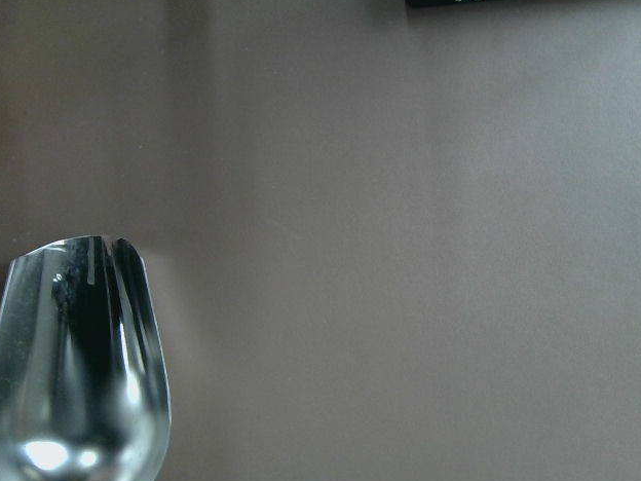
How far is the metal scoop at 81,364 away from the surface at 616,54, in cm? 36.4 cm.
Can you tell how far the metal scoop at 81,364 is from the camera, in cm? 26.1 cm.
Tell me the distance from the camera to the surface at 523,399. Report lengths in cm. 29.4 cm.
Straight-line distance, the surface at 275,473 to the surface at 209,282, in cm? 12.3 cm.
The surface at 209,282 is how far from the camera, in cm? 28.3 cm.
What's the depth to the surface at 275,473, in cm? 28.8 cm.
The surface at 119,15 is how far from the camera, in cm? 27.6 cm.
